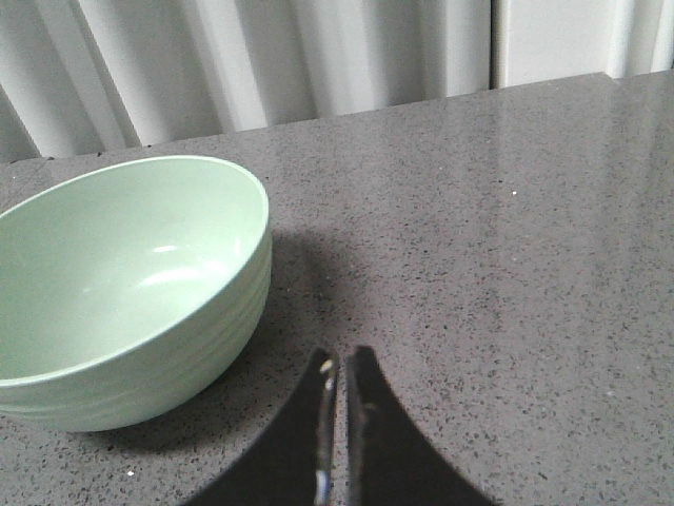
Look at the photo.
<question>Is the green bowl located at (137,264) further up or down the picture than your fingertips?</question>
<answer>In the picture, the green bowl located at (137,264) appears further up.</answer>
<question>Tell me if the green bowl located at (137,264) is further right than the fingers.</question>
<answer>no</answer>
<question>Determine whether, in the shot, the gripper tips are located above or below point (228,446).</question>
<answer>In the shot, the gripper tips are above point (228,446).</answer>
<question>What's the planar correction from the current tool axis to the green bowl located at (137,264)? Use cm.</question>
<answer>To line the gripper up with the green bowl located at (137,264) in its own frame, it should move 14.8 centimetres left and 8.0 centimetres down.</answer>
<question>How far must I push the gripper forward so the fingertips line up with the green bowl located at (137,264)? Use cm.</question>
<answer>The green bowl located at (137,264) is 25.8 centimetres ahead.</answer>
